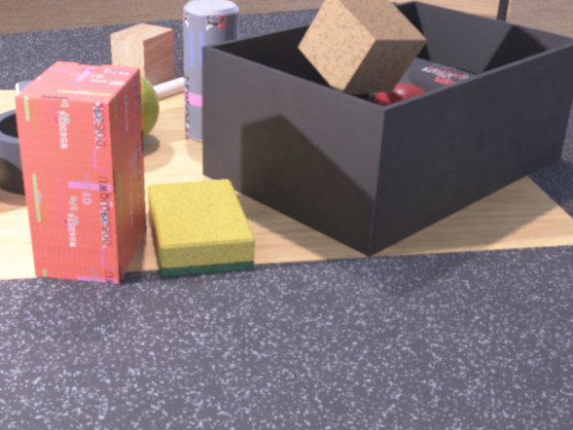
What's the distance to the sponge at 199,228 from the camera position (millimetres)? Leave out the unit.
614
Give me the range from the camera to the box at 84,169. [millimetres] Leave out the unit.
548
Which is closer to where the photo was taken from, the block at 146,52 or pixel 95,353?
pixel 95,353
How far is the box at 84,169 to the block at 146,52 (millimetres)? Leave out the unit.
407
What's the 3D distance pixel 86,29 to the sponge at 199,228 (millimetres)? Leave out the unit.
673
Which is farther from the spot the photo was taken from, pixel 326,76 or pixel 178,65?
pixel 178,65
